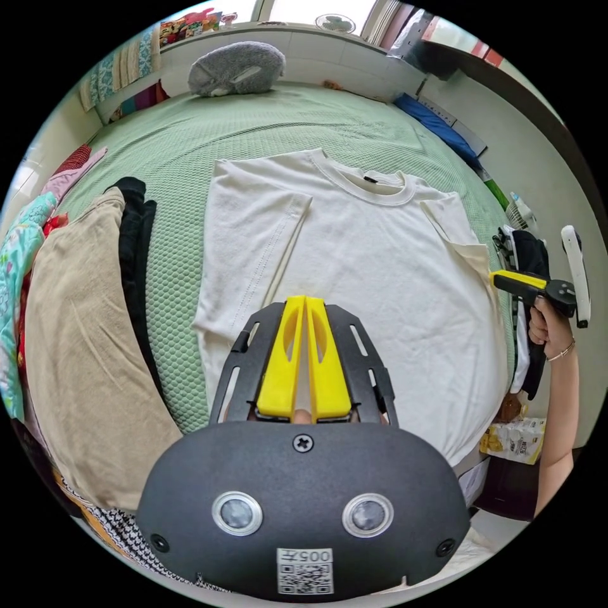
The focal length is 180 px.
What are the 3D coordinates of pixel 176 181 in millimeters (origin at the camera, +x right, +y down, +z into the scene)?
(-201, -196, 188)

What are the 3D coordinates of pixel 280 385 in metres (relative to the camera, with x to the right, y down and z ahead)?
(-0.011, 0.032, 0.071)

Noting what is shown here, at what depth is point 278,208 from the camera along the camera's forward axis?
7.86 inches

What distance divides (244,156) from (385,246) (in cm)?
26.7

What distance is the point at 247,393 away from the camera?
6.6cm

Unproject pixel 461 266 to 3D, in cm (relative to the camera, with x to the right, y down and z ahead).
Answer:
(27.0, -7.2, 23.5)

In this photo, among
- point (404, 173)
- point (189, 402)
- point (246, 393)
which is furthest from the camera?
point (404, 173)

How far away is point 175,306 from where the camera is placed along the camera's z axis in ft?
0.512

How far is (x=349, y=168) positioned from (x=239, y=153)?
18.7 cm

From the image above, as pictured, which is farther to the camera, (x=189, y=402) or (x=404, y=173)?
(x=404, y=173)

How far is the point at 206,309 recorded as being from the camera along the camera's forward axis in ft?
0.505

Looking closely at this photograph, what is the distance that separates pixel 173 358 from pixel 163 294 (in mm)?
70

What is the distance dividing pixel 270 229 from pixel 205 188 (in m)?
0.129

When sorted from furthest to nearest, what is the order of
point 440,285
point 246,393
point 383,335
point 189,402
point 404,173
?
point 404,173 → point 440,285 → point 383,335 → point 189,402 → point 246,393

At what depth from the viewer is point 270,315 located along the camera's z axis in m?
0.106

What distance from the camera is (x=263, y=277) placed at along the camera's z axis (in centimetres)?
18.0

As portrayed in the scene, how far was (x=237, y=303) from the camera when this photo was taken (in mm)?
169

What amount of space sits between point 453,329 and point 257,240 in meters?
0.293

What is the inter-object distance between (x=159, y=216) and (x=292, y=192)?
0.185 m

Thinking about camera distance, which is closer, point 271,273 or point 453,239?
point 271,273

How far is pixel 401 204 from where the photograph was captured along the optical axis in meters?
0.245

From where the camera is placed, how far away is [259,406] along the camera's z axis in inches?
2.46
